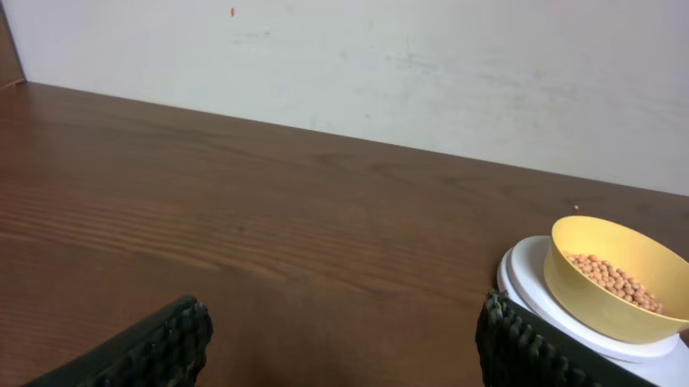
1. How far sideways must you move the gripper to be aligned with the pale yellow round bowl located at (x=585, y=234)? Reply in plain English.
Close to 9.2 inches right.
2. left/right + up/down from the tool axis to the white scale located at (x=657, y=360)
Reply in plain English.
Adjust 9.8 inches right and 6.7 inches down.
3. What is the depth gap between the gripper fingertips and the white scale located at (x=657, y=360), along the approach direction only? Reply in plain English.
Around 4.8 inches to go.
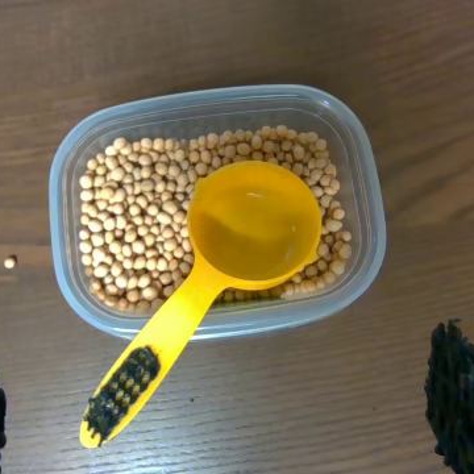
4. How far sideways must you move the gripper to be aligned with the bowl located at (x=182, y=116)? Reply in plain English.
Close to 0.4 inches left.
5. What is the depth gap between the gripper fingertips and the yellow scoop located at (x=254, y=219), along the approach direction only? Reply in plain English.
Around 5.2 inches to go.
